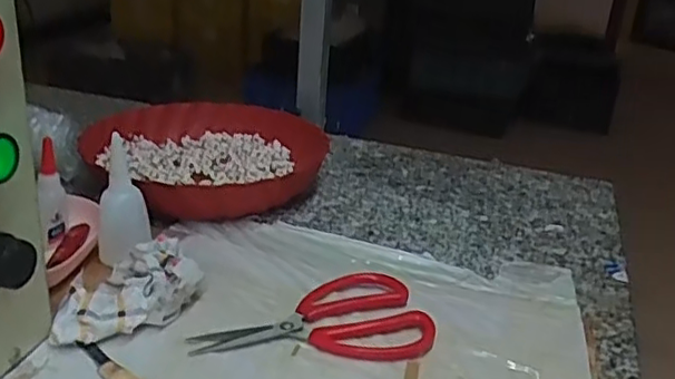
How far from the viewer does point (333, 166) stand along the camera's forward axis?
81.7cm

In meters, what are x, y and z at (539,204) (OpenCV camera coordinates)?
(0.221, 0.016, 0.755)

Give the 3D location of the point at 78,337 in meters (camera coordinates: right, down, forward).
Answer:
(-0.171, 0.098, 0.456)

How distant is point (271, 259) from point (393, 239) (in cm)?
12.5

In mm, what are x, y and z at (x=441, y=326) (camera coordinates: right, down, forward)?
(76, 99, 500)

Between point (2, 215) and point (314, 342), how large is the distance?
21.3 centimetres

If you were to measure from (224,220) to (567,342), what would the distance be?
32.0cm

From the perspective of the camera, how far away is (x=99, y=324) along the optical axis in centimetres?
46.0

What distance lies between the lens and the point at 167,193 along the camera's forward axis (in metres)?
0.61

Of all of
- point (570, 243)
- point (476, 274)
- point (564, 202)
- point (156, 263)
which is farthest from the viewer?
point (564, 202)

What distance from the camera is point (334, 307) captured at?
511 mm

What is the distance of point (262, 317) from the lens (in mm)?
503

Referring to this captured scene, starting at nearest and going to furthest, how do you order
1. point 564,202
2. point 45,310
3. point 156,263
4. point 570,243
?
1. point 45,310
2. point 156,263
3. point 570,243
4. point 564,202

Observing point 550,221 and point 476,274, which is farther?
point 550,221

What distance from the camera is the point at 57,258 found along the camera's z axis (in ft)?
1.75

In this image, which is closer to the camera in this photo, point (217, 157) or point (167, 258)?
point (167, 258)

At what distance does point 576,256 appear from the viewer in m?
0.64

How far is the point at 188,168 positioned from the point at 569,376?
0.45 metres

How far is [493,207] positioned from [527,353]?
268 mm

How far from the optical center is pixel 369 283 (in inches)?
21.21

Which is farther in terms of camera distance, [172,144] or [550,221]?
[172,144]

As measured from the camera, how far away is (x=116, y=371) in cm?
43.6

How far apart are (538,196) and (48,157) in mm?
509
